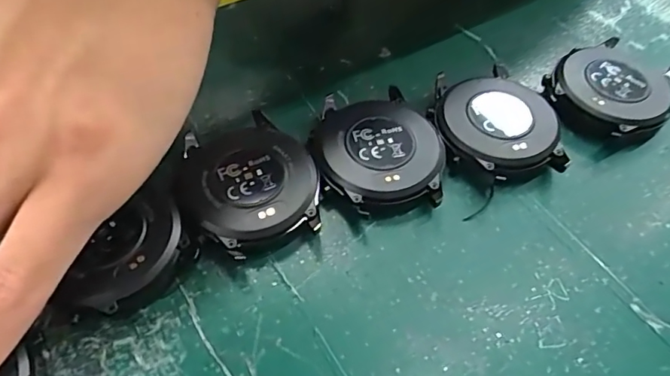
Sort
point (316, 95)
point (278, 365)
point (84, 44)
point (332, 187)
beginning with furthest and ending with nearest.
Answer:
point (316, 95), point (332, 187), point (278, 365), point (84, 44)

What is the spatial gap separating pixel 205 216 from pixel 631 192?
0.473 ft

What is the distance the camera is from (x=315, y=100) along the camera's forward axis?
0.193 meters

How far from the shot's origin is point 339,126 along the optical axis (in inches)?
6.83

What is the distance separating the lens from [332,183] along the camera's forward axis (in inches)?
6.38

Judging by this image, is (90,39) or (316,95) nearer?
(90,39)

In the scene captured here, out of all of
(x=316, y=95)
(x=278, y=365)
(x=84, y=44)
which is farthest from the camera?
(x=316, y=95)

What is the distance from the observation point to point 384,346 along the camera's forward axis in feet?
0.455

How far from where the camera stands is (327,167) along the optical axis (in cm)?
16.4

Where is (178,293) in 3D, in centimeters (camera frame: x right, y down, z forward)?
(-4.7, 3.2, 14.7)

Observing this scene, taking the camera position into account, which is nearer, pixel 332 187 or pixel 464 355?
pixel 464 355

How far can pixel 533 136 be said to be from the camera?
0.172m

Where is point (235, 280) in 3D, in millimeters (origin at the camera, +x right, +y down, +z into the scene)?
(-31, 28, 151)

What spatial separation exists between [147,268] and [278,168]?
0.050m

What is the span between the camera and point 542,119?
7.01 inches

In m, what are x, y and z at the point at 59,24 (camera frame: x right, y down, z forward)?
(-0.063, -0.038, 0.113)

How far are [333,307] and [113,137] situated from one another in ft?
0.251

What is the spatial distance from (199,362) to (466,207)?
97mm

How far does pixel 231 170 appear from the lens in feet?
0.521

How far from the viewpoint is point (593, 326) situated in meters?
0.143

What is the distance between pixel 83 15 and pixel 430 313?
120mm

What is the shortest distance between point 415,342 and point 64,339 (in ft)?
0.326

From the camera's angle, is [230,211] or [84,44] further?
[230,211]
